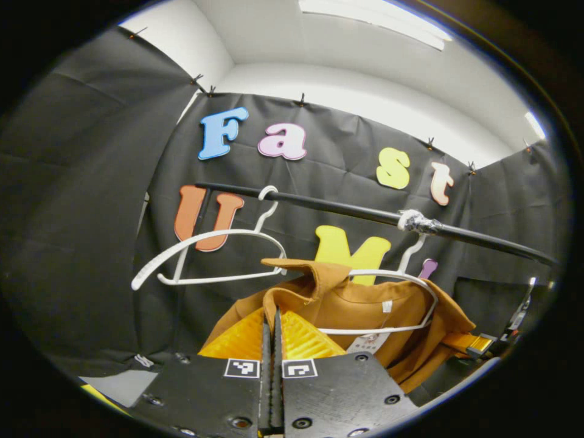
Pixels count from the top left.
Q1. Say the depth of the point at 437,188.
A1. Roughly 29.3 inches

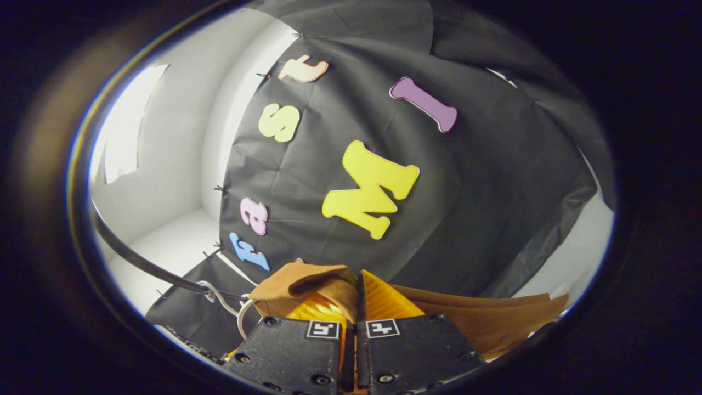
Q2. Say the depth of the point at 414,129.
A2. Roughly 23.7 inches

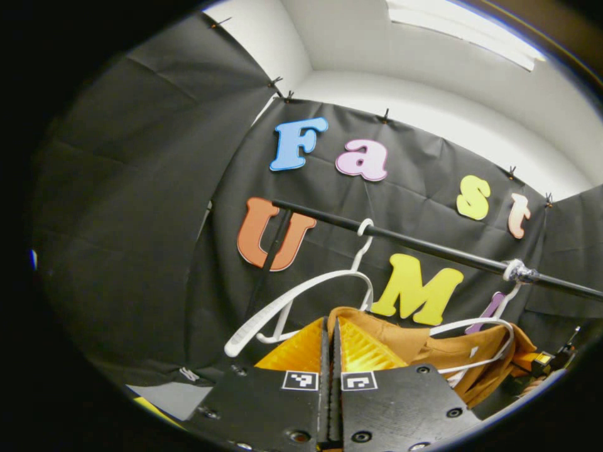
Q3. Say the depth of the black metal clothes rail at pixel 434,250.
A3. Roughly 8.1 inches

